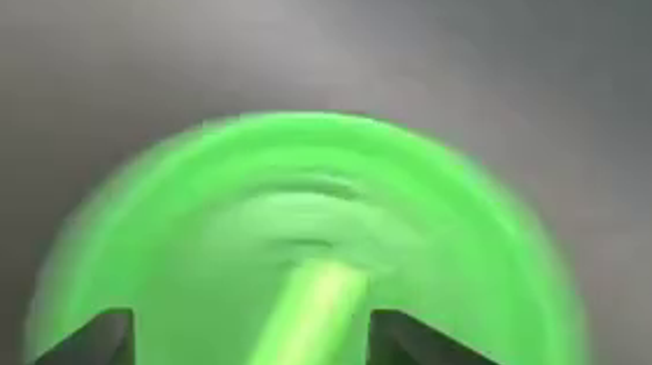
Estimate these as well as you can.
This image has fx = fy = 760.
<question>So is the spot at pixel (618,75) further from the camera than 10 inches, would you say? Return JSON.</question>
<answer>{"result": false}</answer>
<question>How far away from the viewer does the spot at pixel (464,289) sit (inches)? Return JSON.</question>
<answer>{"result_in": 8.2}</answer>
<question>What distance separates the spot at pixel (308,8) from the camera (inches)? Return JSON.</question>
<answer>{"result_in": 8.5}</answer>
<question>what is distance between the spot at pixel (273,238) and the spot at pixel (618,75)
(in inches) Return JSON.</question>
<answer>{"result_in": 3.8}</answer>
